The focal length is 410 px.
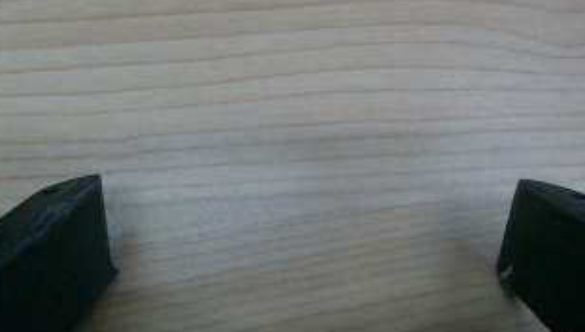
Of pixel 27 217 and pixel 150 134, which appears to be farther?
pixel 150 134

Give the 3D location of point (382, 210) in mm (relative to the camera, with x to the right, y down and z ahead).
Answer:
(22, 11, 104)

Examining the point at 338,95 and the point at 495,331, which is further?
the point at 338,95

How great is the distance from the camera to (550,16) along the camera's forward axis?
13.9 cm

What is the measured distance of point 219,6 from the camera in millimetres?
133

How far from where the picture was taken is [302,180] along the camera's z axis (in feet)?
0.350

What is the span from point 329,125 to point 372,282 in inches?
1.71

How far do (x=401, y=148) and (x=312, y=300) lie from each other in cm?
4.8

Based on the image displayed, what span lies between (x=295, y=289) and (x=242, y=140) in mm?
42

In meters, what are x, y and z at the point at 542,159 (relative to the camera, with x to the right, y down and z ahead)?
(0.067, -0.002, 0.114)

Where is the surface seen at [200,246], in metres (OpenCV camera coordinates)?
(-0.022, 0.019, 0.097)

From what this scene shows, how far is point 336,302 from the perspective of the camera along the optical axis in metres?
0.093

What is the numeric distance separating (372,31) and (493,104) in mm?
42

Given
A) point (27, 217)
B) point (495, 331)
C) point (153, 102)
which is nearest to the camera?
point (27, 217)

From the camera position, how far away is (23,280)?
58 mm

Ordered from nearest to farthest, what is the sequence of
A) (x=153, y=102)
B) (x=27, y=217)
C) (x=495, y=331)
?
(x=27, y=217) < (x=495, y=331) < (x=153, y=102)

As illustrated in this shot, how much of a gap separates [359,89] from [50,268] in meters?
0.091

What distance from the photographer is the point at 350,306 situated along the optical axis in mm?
93

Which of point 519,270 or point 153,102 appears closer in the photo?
point 519,270

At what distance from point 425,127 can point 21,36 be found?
0.410 feet

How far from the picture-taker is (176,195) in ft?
0.338

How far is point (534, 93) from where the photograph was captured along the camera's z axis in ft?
0.407

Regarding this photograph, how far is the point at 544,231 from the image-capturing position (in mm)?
77
